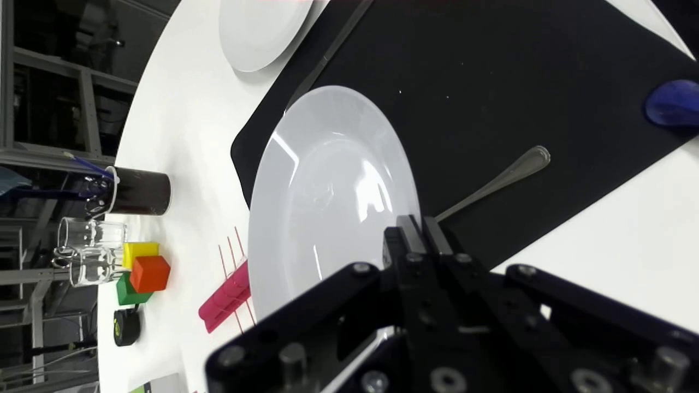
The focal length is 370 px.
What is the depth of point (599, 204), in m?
0.265
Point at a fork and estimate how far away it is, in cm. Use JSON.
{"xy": [496, 183], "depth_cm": 30.9}
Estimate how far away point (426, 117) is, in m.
0.360
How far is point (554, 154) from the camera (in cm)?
28.4
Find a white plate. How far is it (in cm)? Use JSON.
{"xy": [333, 186], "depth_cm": 24.8}
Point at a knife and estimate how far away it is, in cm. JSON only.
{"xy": [327, 57], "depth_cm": 45.9}
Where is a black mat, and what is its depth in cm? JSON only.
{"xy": [492, 97], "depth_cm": 32.0}
